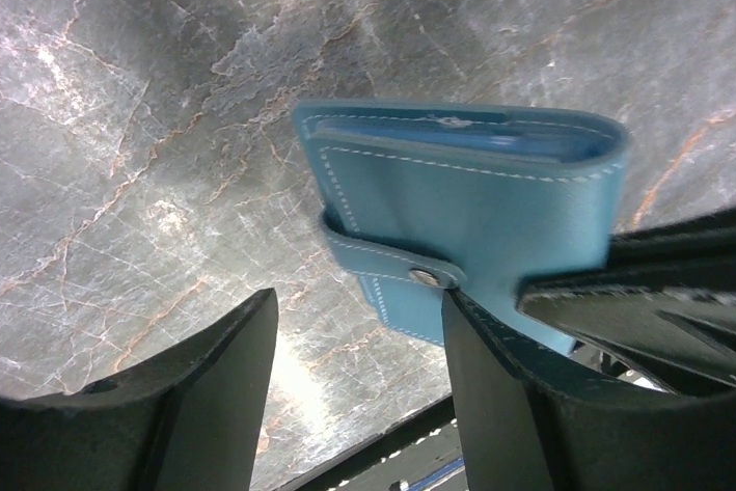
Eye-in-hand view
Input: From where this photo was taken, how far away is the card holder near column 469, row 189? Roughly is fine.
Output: About 4 inches
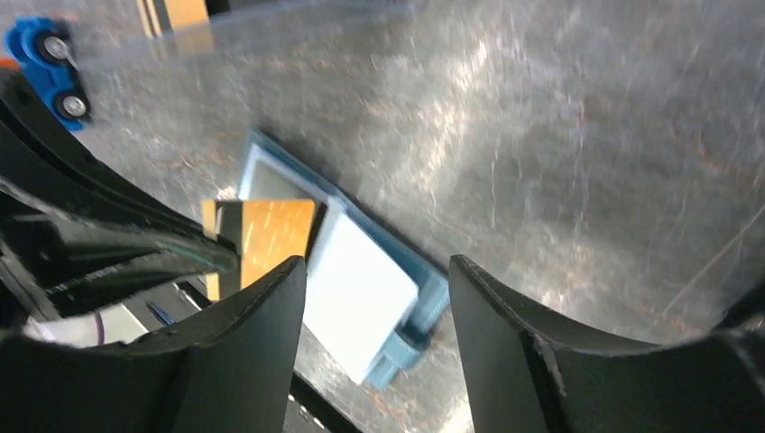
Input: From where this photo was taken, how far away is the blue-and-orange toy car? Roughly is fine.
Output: About 13 inches
